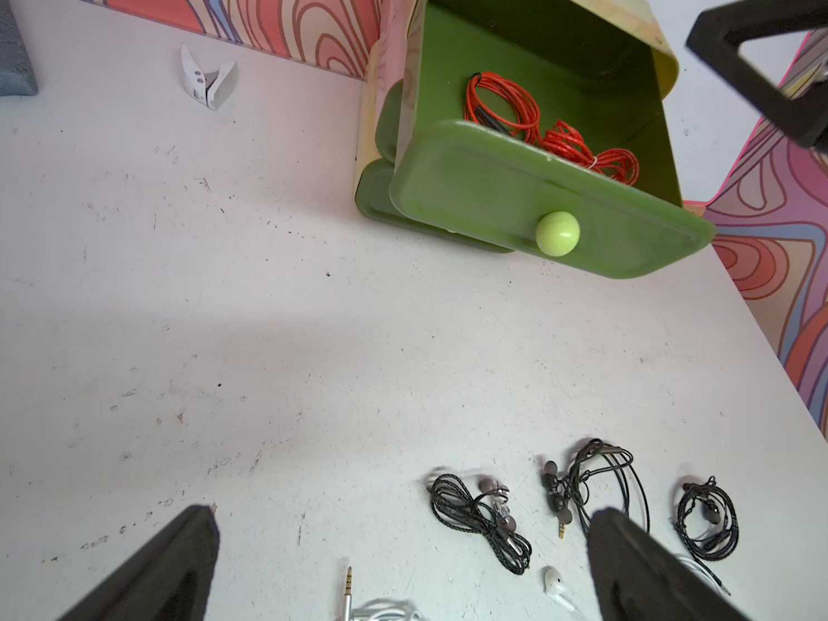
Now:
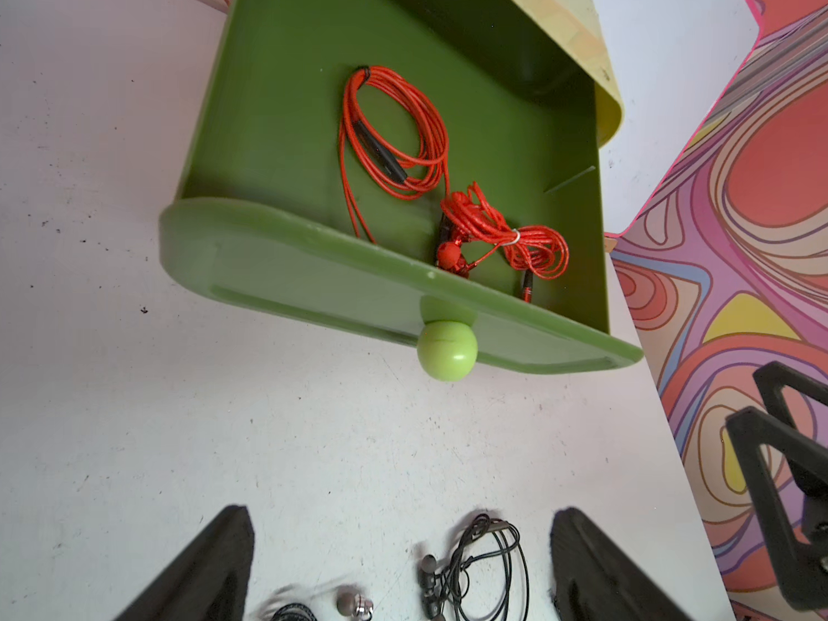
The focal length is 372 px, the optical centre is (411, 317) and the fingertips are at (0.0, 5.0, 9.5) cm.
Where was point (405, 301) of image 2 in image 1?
[527, 194]
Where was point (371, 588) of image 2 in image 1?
[504, 481]
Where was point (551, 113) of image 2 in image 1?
[618, 84]
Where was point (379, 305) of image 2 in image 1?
[508, 205]
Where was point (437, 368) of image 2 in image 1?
[549, 244]
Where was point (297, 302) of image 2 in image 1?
[459, 209]
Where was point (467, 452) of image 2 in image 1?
[574, 390]
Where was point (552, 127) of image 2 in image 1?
[620, 94]
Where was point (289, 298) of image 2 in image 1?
[455, 205]
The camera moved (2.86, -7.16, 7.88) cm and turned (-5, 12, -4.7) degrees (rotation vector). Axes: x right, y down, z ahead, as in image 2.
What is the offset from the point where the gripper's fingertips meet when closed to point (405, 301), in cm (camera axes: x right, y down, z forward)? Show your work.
Same point in image 1: (527, 194)
Lens distortion: small, but non-square pixels can throw off triangulation
Depth by eye ≈ 11.8 cm
Right of the camera = (x - centre x) · depth / focal length = (405 - 411) · 11.8 / 372 = -0.2 cm
Down from the camera = (y - centre y) · depth / focal length = (301 - 317) · 11.8 / 372 = -0.5 cm
Offset = (right, down, depth) - fingertips = (-0.2, -0.5, 11.8) - (0.0, 5.0, 9.5) = (-0.2, -5.5, 2.3) cm
Is that point where the fingertips would close? no
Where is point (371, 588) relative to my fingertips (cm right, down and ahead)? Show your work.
Same point in image 1: (504, 481)
Lens distortion: small
Without the rotation = (504, 481) rotated by (5, -12, 4.7) degrees = (411, 443)
Disparity in y = 443 - 588 = -145 px
Pixels from centre = 443 - 317 = 126 px
Depth = (focal length · move down - pixels from centre · move ahead) / disparity = (372 · (-7.16) - 126 · 7.88) / (-145) = (-2663.52 - 992.88) / (-145) = -3656.4 / (-145) = 25.2 cm
Right of the camera ≈ -2.7 cm
Down from the camera ≈ 17.2 cm
Offset = (right, down, depth) - fingertips = (-2.7, 17.2, 25.2) - (0.0, 5.0, 9.5) = (-2.7, 12.2, 15.7) cm
Is that point where the fingertips would close? no
